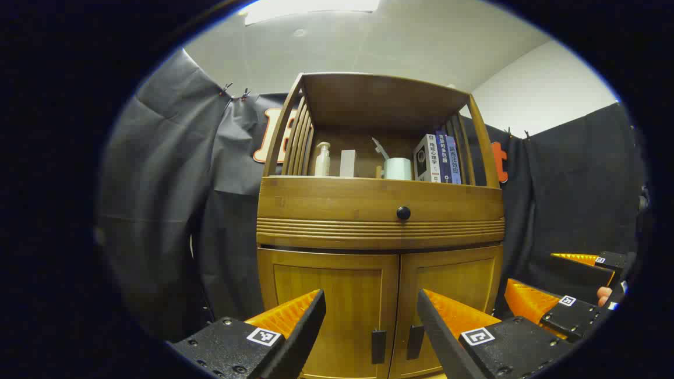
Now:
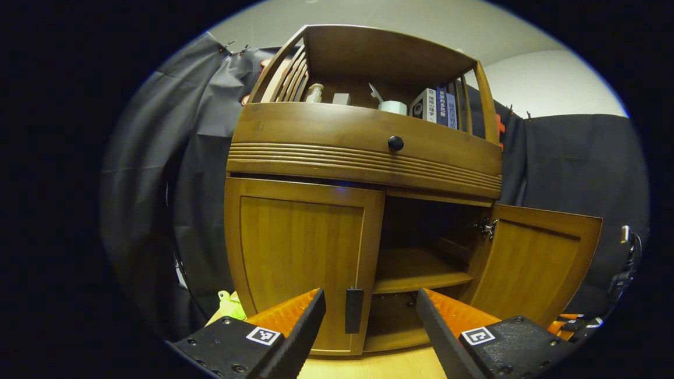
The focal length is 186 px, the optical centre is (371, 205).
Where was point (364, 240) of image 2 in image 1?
[385, 295]
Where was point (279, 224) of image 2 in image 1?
[310, 286]
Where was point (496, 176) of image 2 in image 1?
[499, 220]
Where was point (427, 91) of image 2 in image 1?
[428, 137]
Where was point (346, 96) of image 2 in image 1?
[352, 153]
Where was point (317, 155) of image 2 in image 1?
[337, 229]
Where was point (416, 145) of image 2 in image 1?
[422, 209]
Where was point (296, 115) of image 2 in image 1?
[313, 192]
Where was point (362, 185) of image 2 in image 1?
[378, 251]
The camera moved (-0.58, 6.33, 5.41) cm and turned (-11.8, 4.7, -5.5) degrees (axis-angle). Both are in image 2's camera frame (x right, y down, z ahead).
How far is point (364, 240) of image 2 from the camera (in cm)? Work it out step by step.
Match in image 1: (385, 295)
Lens distortion: too large to triangulate
Depth ≈ 31.9 cm
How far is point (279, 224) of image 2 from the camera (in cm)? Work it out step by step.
Match in image 1: (310, 286)
Lens distortion: too large to triangulate
Depth ≈ 29.0 cm
